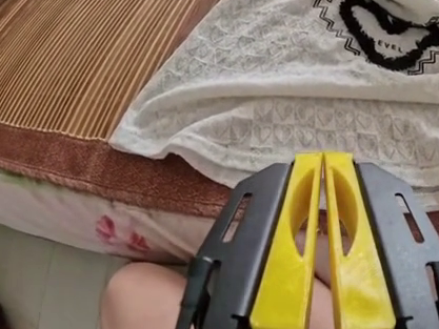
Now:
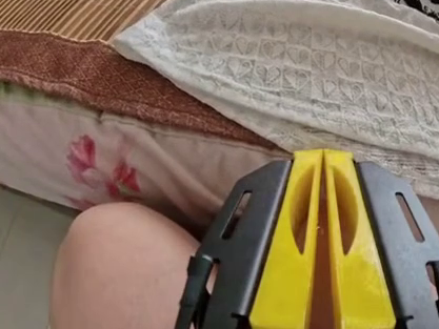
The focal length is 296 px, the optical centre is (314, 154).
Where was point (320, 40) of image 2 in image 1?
[271, 110]
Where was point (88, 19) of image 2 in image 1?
[87, 114]
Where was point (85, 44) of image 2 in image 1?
[89, 142]
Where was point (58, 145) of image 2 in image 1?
[87, 223]
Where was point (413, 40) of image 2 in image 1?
[359, 95]
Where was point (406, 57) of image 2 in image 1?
[349, 113]
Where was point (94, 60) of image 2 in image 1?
[98, 157]
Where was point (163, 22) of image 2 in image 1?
[141, 115]
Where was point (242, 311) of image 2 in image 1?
on the gripper
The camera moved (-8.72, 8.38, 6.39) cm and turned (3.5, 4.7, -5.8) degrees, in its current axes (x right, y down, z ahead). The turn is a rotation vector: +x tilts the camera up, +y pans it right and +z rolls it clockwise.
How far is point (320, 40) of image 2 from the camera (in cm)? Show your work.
In image 1: (271, 110)
Lens distortion: too large to triangulate
Estimated depth ≈ 29.3 cm
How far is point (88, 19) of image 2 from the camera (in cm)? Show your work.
In image 1: (87, 114)
Lens distortion: too large to triangulate
Estimated depth ≈ 26.0 cm
